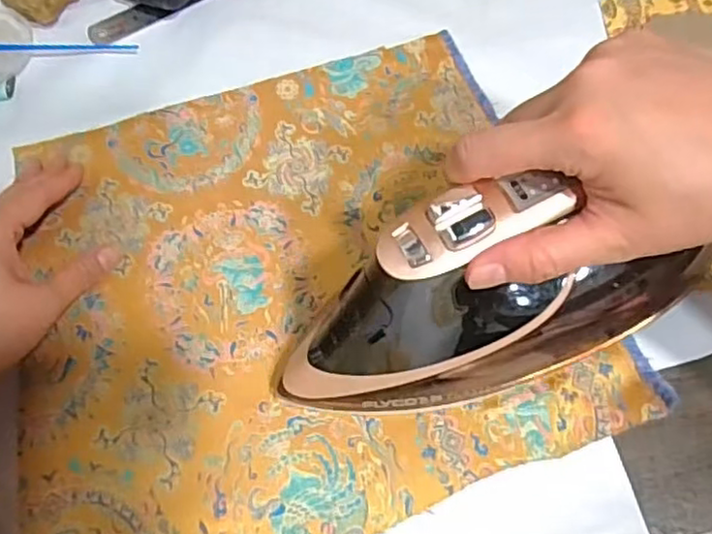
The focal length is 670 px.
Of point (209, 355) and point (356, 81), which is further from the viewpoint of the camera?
point (356, 81)

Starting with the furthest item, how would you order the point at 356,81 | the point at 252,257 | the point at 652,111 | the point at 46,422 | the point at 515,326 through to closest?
the point at 356,81, the point at 252,257, the point at 46,422, the point at 515,326, the point at 652,111

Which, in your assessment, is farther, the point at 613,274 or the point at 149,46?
the point at 149,46

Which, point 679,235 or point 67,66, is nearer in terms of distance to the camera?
point 679,235

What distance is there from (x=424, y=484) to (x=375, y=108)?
0.249 meters

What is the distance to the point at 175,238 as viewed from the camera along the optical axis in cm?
41.9

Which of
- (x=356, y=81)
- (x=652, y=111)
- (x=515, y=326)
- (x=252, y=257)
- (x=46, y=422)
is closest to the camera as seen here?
(x=652, y=111)

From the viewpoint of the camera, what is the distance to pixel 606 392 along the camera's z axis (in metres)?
0.379

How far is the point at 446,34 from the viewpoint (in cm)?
48.9

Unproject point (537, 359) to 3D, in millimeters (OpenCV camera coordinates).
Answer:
(92, 47, 352)

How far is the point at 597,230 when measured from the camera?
266 millimetres

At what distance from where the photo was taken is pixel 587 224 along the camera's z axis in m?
0.268

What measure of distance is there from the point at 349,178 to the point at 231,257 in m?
0.094

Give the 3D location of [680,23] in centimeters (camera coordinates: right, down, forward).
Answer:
(23.9, -18.0, 49.6)

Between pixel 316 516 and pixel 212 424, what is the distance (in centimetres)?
7.4

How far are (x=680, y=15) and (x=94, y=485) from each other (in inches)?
19.89

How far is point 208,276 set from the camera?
0.409 m

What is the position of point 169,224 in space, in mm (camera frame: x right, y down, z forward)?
(-121, -28, 424)

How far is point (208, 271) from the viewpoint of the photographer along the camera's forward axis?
0.410 meters

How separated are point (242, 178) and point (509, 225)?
21.7 centimetres

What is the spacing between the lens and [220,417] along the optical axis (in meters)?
0.373

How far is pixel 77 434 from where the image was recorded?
36.7 centimetres
